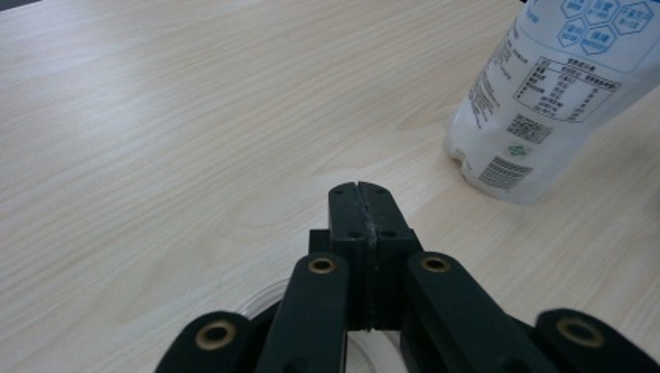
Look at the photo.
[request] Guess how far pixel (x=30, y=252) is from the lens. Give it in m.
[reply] 0.214m
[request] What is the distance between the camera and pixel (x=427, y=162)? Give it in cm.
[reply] 27.2cm
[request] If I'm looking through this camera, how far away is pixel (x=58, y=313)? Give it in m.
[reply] 0.198m
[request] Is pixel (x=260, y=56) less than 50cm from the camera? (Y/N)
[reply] Y
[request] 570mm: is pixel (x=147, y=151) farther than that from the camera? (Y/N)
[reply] N
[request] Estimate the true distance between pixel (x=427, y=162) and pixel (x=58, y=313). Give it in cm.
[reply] 26.7cm
